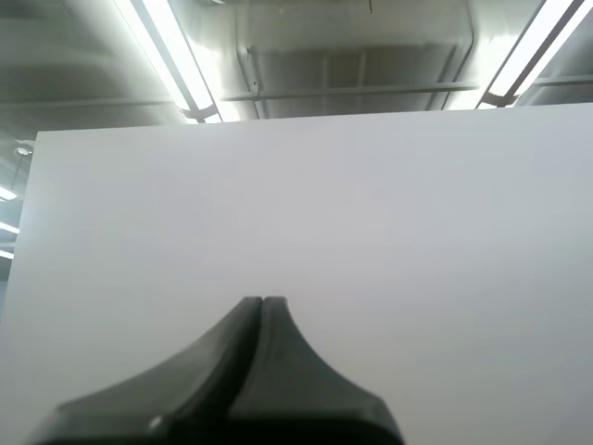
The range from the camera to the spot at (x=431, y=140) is 0.57 metres.
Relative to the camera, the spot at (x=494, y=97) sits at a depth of 2.05 metres.
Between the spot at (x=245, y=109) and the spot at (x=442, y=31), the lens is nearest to the spot at (x=442, y=31).
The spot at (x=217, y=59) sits 2.20 metres from the camera.
